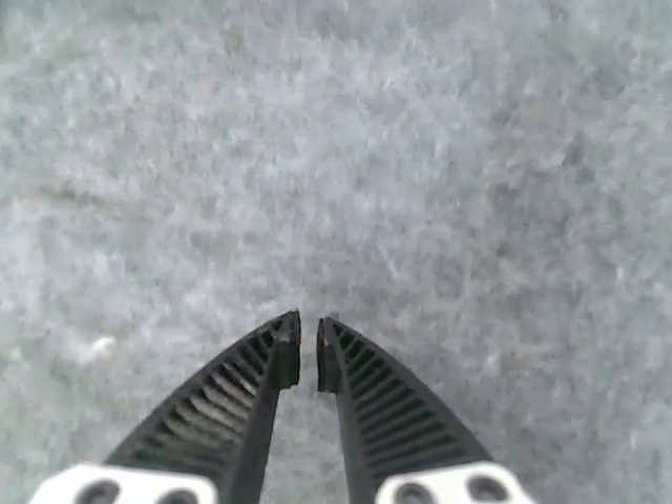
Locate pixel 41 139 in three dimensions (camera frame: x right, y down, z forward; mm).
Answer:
(-95, -35, 147)

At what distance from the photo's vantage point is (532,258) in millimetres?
143

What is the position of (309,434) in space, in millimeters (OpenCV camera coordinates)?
(-11, 52, 136)

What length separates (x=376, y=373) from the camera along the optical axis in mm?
106

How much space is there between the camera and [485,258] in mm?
143

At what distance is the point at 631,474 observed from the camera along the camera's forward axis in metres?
0.136

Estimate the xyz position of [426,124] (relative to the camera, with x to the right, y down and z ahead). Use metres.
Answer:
(0.025, -0.040, 0.149)

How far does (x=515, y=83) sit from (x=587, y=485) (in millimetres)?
122

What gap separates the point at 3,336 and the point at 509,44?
0.585ft

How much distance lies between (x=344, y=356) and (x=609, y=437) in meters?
0.085

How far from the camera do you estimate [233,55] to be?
15.2 cm

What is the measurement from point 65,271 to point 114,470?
0.088 metres

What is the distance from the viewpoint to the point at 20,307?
0.459 ft

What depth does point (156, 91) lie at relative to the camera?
150 millimetres

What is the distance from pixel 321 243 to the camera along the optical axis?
14.4cm

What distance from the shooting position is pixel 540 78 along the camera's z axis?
5.91 inches

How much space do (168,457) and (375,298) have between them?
7.5cm

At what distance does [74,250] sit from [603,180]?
162 mm
